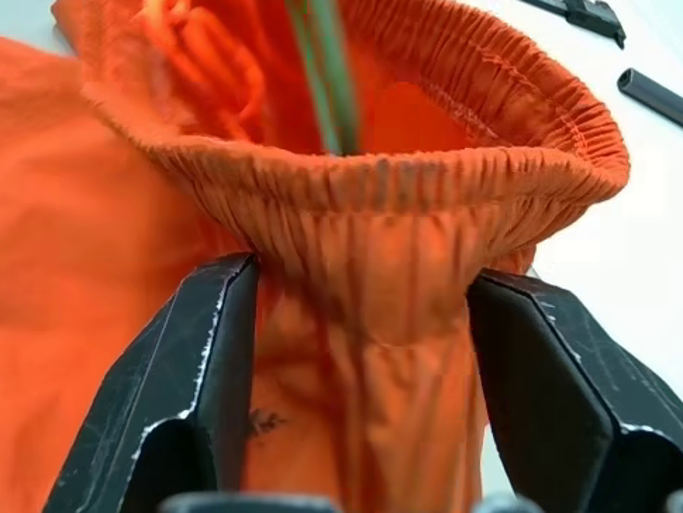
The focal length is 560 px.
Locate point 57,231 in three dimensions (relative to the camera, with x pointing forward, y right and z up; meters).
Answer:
(0.229, -0.120, 0.010)

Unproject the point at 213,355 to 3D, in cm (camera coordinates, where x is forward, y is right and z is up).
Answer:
(6.5, -1.5, -1.2)

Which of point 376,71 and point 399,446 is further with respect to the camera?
point 376,71

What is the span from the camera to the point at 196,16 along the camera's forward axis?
13.0cm

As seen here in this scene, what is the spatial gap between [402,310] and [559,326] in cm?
2.4

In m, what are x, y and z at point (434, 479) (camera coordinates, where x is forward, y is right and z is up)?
(0.093, 0.015, -0.037)

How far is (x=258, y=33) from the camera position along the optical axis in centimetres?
13.9

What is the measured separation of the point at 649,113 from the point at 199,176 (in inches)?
23.44

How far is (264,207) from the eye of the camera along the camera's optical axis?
84 millimetres

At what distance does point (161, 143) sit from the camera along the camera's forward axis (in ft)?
0.287

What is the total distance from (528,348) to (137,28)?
108mm

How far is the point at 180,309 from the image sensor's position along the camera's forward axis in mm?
72

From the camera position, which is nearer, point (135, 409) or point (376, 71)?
point (135, 409)

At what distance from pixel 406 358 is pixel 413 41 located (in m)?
0.074

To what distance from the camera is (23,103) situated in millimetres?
250

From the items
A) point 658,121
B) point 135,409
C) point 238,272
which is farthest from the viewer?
point 658,121

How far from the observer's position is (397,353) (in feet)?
0.299

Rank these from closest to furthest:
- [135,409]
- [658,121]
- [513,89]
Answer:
[135,409]
[513,89]
[658,121]

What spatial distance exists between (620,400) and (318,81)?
87 millimetres

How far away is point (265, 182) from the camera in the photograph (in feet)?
0.263

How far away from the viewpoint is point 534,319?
75mm

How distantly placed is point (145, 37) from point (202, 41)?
0.013m
